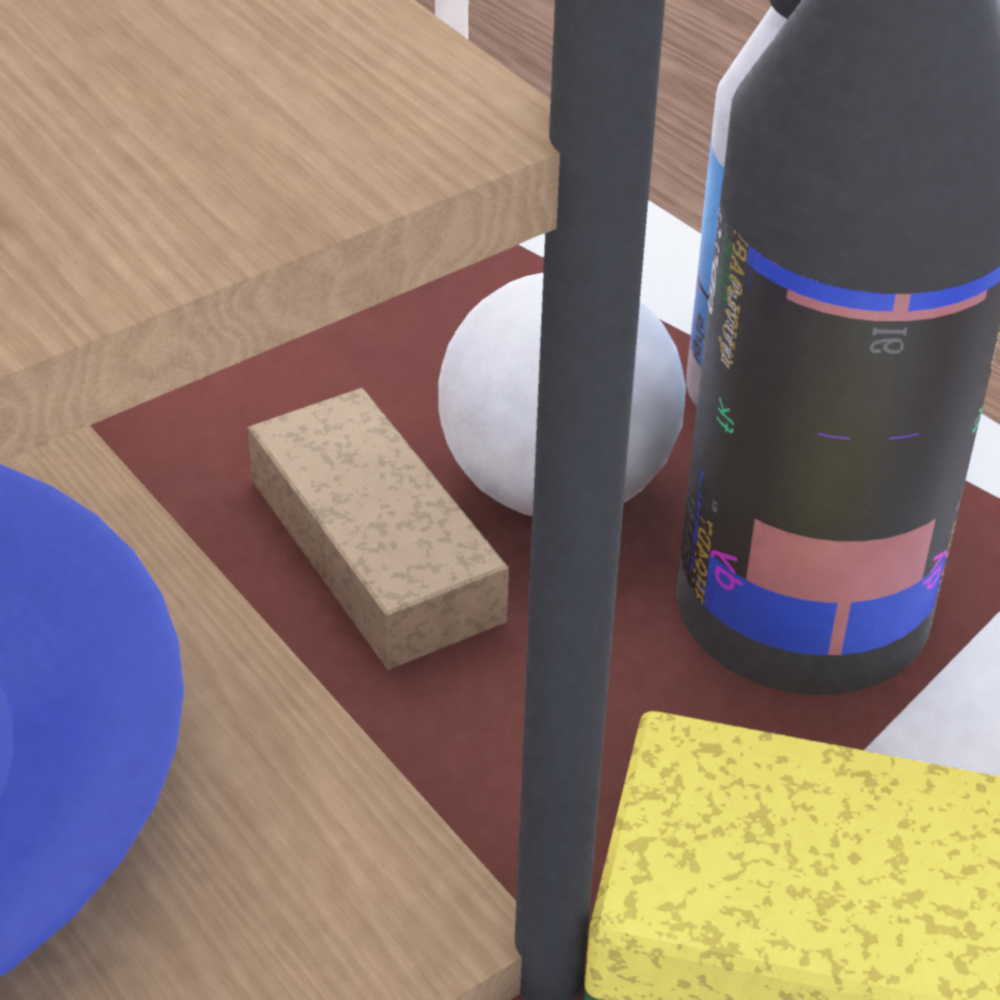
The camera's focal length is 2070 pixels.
### Is the box @ (378, 527)'s width bigger than 1 inch? Return JSON.
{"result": true}

### I want to know how far the box @ (378, 527) is from the camera. Measure in inches. No need to be exact. Return JSON.
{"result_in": 21}

